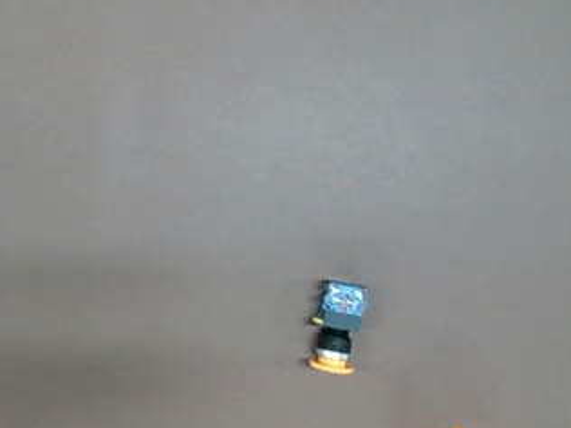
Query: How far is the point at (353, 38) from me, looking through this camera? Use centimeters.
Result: 61.2 centimeters
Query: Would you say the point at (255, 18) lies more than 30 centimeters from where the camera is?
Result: yes
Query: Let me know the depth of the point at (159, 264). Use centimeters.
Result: 60.0 centimeters
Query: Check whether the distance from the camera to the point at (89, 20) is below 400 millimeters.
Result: no
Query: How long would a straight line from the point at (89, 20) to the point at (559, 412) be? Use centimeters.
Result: 54.1 centimeters
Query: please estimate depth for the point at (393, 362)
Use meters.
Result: 0.627 meters
